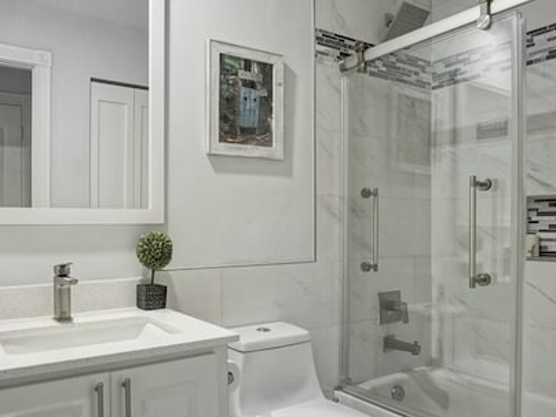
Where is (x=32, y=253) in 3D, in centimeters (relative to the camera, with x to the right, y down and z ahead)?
(-78, 14, 145)

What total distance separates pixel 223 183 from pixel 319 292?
2.32 ft

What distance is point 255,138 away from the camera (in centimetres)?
198

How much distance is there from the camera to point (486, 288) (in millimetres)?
1821

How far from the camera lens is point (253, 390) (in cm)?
175

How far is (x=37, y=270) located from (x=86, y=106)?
55 cm

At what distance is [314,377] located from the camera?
193 centimetres

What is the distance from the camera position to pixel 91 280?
156cm

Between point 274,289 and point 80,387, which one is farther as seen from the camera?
point 274,289

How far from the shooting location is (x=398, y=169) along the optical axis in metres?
2.17

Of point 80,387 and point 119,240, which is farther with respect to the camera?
point 119,240

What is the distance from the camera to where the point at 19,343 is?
129cm

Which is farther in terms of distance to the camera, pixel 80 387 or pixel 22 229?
pixel 22 229

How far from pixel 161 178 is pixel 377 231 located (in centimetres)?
103

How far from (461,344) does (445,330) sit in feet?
0.31

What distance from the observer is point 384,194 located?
2.21 m

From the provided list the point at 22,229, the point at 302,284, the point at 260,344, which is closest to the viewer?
the point at 22,229

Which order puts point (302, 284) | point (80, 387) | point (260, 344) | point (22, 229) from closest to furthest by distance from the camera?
point (80, 387)
point (22, 229)
point (260, 344)
point (302, 284)

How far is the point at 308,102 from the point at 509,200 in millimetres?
919

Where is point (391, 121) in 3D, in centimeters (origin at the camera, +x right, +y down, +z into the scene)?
(50, -38, 219)

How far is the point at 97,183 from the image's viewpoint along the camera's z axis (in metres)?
1.57

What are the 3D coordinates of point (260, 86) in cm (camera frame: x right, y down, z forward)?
(-8, -51, 201)

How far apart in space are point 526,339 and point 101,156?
2001 millimetres
